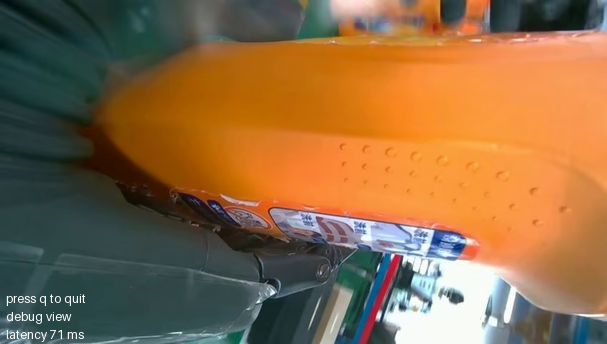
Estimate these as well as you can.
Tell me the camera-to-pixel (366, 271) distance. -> 9.0 feet
